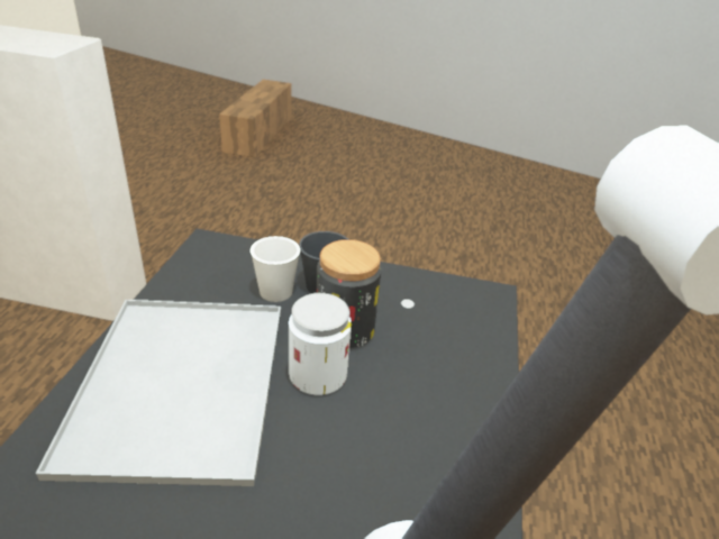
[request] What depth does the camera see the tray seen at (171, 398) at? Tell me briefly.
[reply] 72 cm from the camera.
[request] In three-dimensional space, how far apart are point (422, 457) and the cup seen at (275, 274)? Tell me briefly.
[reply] approx 35 cm
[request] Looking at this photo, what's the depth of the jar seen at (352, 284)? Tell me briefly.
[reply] Somewhere near 75 cm.
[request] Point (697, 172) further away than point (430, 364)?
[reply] No
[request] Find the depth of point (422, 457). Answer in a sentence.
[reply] Point (422, 457) sits about 68 cm away.
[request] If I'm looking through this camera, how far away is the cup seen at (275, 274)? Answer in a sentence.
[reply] The camera is 86 cm from the cup seen at (275, 274).
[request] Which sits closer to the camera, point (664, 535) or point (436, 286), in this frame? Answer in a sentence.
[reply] The closer one is point (436, 286).
